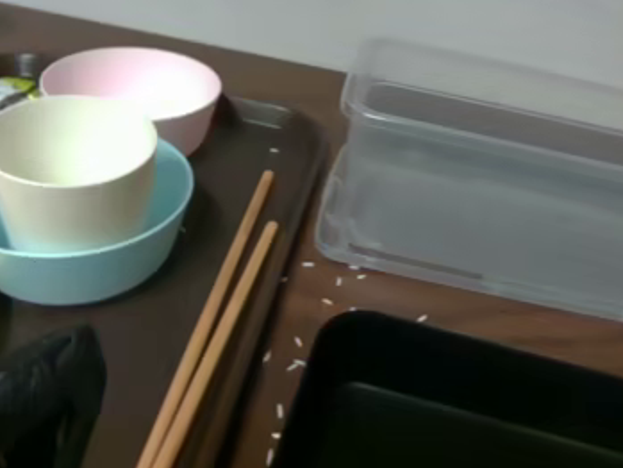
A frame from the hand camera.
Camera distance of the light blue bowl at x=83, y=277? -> 11.1 inches.
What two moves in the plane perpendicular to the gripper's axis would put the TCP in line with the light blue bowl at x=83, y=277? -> Left: 5.7 inches / down: 3.8 inches.
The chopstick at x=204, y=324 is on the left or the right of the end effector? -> Left.
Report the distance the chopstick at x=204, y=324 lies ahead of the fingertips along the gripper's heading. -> 6.4 inches.
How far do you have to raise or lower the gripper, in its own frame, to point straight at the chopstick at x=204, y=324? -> Down: 5.0 inches.
